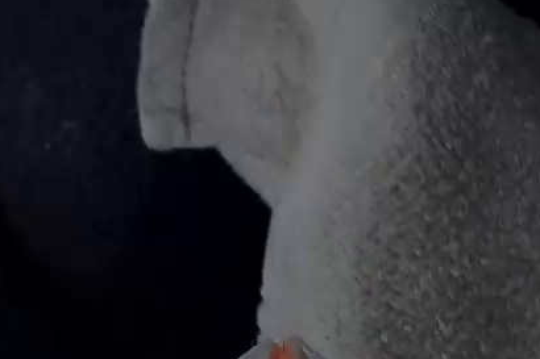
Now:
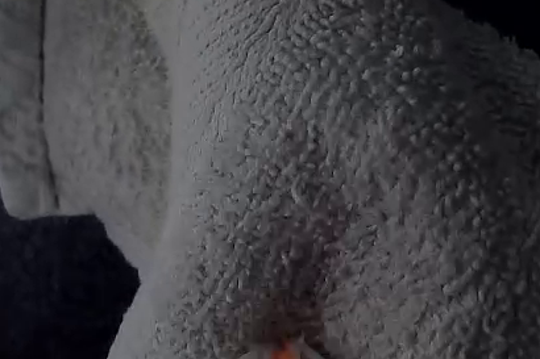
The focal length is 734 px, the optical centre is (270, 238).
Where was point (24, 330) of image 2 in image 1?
[113, 254]
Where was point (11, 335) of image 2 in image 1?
[97, 260]
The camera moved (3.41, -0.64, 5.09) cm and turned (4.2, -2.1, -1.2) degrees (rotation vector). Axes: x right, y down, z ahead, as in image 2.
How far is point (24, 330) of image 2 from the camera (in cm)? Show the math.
Same point in image 1: (113, 254)
Lens distortion: too large to triangulate
Depth ≈ 25.0 cm
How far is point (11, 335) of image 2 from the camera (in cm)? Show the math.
Same point in image 1: (97, 260)
Lens distortion: too large to triangulate
Depth ≈ 25.7 cm
